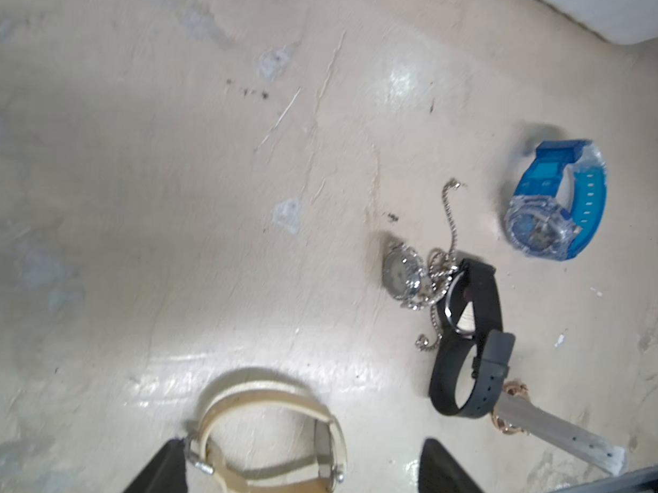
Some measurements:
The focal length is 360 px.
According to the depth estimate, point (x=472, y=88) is 22.7 cm from the camera.
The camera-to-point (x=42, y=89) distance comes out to 13.7 cm.
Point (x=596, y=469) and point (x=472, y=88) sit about 29.2 cm from each other.
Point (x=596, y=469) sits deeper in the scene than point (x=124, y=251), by 14.4 cm.
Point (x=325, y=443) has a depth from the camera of 18.4 cm.
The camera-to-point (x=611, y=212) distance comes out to 28.8 cm.
